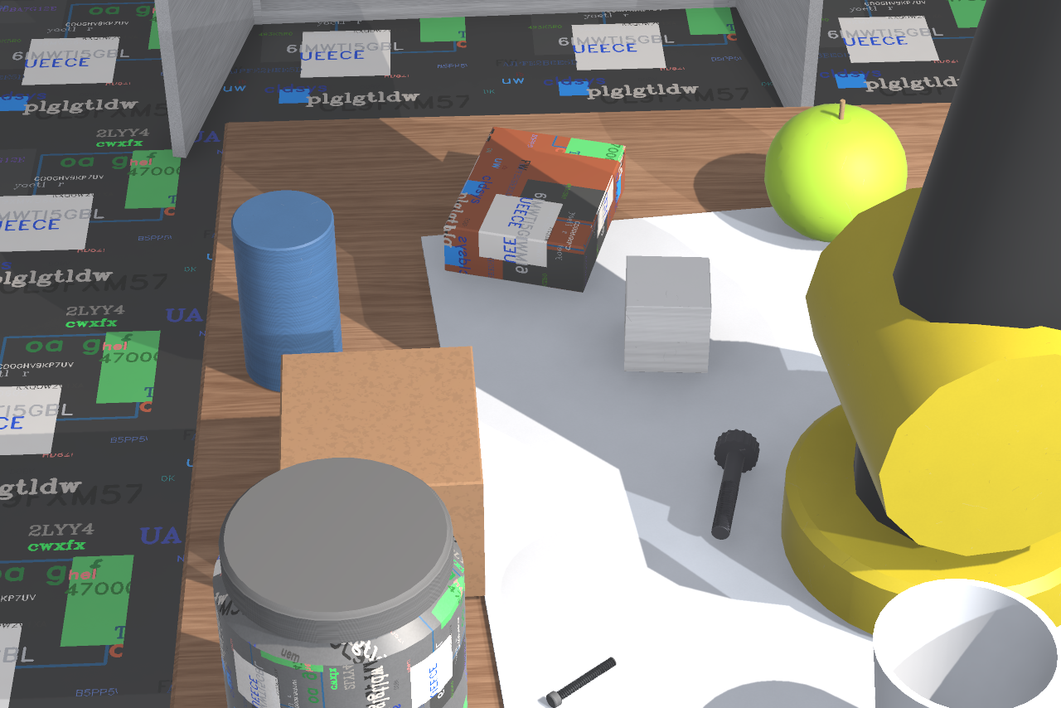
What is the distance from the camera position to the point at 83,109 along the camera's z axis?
2501mm

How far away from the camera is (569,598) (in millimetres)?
957

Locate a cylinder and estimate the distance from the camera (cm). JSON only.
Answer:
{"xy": [285, 280], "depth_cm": 102.0}

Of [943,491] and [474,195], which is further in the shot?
[474,195]

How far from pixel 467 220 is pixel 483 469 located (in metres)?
0.150

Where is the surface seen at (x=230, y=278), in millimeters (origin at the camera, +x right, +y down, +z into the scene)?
(-146, -36, 1128)

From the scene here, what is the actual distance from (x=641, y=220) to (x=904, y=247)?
0.942 feet

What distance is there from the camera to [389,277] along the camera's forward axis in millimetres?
1129

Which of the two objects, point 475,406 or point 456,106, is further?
point 456,106

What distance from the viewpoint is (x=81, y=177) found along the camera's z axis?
2.403 m

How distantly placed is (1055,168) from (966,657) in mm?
184

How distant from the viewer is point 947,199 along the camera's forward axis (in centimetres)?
85.3

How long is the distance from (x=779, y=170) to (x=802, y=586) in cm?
24.2

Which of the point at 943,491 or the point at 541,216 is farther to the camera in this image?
the point at 541,216

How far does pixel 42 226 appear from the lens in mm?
2335

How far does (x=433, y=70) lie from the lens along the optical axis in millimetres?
2560

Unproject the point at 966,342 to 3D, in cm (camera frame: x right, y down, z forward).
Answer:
(16.1, -0.4, 85.9)

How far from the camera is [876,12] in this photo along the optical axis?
8.710 ft
